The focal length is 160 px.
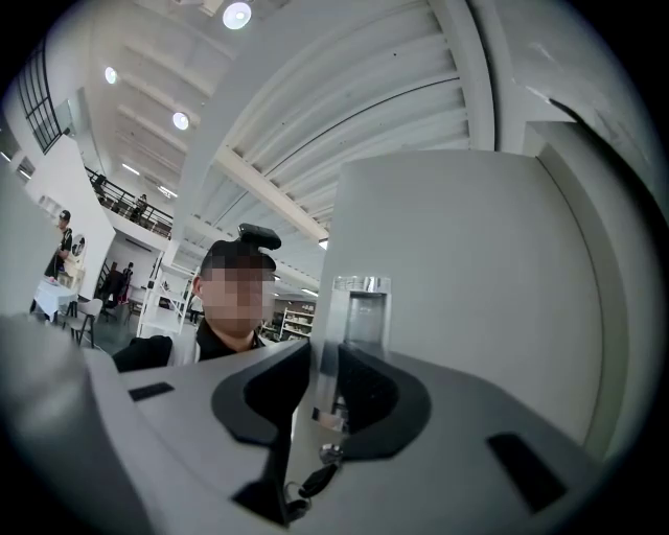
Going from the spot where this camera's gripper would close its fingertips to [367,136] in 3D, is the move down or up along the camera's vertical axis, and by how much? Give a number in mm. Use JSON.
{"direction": "up", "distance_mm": 1025}

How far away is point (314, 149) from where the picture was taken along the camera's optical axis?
115.3 cm

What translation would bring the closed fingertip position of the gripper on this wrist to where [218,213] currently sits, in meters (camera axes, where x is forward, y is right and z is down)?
(2.085, -1.773, -0.887)

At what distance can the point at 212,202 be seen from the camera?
1924mm

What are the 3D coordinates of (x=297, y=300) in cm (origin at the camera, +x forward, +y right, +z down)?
(455.9, -93.9, 104.2)

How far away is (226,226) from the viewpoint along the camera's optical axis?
8.334 feet

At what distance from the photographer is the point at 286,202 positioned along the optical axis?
5.624ft

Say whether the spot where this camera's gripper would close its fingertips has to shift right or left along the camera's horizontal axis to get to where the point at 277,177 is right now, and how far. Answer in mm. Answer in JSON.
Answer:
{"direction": "left", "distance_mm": 532}

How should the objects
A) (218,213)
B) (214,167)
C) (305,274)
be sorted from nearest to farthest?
(214,167)
(218,213)
(305,274)

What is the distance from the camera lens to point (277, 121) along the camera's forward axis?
36.67 inches

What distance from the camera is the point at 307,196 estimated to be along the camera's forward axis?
171.6 cm

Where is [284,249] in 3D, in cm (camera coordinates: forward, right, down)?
(304.7, -87.5, -31.6)

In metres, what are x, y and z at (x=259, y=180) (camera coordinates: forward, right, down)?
(1.421, -0.705, -0.865)

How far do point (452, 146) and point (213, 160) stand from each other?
1.974 m

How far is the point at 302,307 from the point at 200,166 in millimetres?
4150

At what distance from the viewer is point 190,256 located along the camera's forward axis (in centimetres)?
398.4

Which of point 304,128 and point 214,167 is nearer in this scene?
point 304,128

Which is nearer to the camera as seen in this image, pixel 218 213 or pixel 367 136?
pixel 367 136

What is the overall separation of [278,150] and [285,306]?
426.6 cm

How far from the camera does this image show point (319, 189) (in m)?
1.583

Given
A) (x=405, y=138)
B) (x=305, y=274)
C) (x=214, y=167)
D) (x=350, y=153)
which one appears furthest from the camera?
(x=305, y=274)

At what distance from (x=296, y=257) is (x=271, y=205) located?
5.964 ft

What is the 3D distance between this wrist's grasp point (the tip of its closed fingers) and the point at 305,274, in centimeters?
414.1

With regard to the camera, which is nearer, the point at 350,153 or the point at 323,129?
the point at 323,129

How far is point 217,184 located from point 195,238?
2.602m

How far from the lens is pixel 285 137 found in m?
1.060

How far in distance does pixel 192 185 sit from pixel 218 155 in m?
0.551
